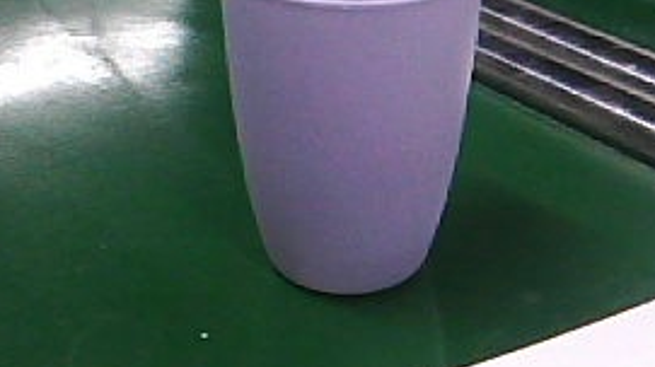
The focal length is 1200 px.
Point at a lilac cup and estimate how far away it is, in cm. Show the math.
Pixel: (351, 97)
Opposite edges: (233, 103), (467, 103)
Apparent size = 467 - 233 = 234 px
Real size ≈ 6.8 cm
Depth = focal length × real size / apparent size = 1200 × 6.8 / 234 = 34.9 cm
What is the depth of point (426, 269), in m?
0.388
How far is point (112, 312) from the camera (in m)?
0.366
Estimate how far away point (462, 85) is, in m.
0.347
